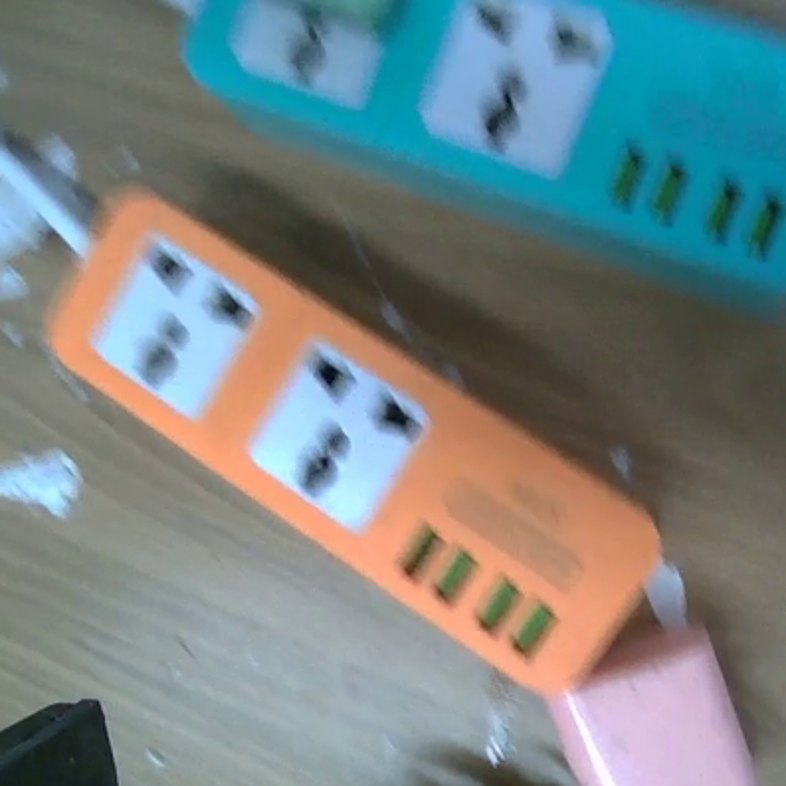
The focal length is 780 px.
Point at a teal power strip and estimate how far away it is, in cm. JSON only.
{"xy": [695, 147], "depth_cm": 16.5}
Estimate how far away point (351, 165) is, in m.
0.206
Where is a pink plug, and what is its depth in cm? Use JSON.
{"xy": [648, 727], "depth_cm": 17.8}
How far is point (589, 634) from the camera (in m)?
0.175
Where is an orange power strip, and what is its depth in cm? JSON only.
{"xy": [476, 525], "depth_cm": 17.8}
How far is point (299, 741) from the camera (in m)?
0.223
